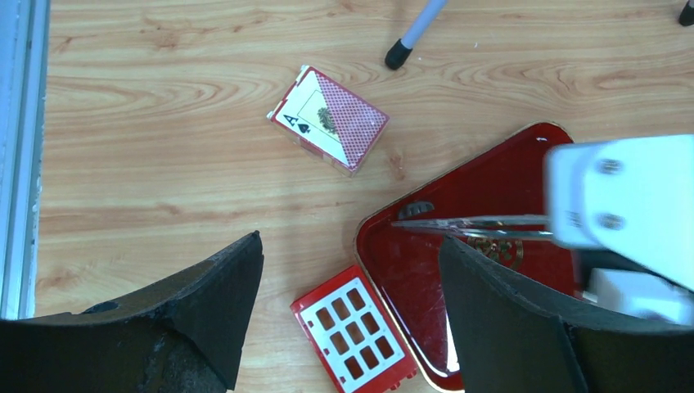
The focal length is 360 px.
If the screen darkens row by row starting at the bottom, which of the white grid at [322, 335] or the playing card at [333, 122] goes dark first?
The white grid.
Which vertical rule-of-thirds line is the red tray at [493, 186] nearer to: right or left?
Right.
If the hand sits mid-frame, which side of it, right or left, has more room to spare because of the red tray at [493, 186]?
Left.
